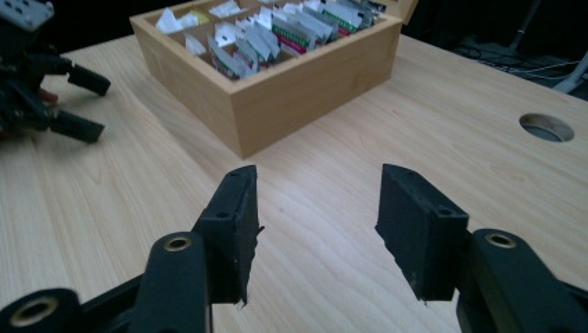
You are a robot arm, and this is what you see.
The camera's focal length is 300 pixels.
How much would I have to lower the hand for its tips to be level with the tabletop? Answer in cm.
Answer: 11.9 cm
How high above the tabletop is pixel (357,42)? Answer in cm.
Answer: 7.1 cm
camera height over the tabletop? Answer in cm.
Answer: 20.5 cm
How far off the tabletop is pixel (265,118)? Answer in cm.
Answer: 3.6 cm
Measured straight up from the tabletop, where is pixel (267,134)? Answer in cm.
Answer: 1.7 cm
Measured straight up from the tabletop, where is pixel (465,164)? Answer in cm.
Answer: 0.0 cm
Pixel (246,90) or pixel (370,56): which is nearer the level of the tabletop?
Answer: pixel (370,56)
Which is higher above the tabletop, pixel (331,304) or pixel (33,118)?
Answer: pixel (33,118)
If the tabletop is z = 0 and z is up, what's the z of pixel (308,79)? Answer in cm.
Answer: 5.5 cm
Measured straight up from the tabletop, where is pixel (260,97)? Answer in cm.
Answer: 6.0 cm
